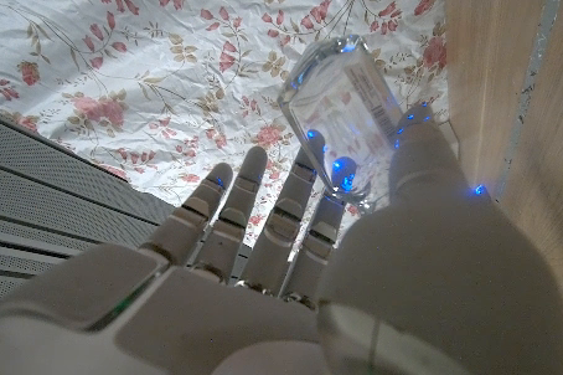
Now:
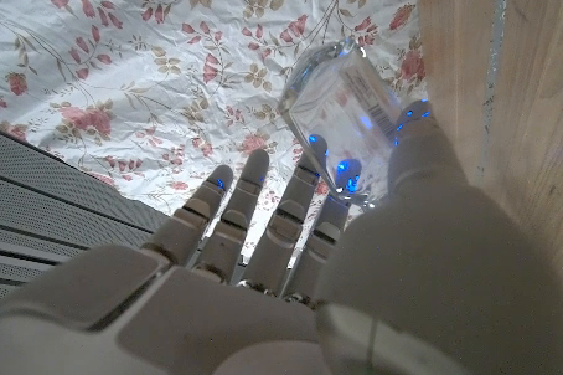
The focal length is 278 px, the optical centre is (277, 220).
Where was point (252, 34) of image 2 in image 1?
[272, 20]
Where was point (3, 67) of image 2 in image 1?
[15, 56]
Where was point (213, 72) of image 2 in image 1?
[230, 61]
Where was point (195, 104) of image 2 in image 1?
[210, 95]
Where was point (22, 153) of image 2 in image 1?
[31, 146]
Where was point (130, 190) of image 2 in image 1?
[142, 183]
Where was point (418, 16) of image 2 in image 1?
[444, 1]
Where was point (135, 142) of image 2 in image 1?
[148, 133]
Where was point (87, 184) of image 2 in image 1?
[97, 177]
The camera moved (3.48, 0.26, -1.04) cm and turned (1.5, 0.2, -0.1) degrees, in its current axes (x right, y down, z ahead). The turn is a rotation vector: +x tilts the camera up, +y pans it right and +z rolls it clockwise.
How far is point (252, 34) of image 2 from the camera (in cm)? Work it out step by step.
Same point in image 1: (272, 20)
Lens distortion: small, but non-square pixels can throw off triangulation
Depth ≈ 49.7 cm
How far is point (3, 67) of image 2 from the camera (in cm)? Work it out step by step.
Same point in image 1: (15, 56)
Lens distortion: small, but non-square pixels can throw off triangulation
Depth ≈ 50.2 cm
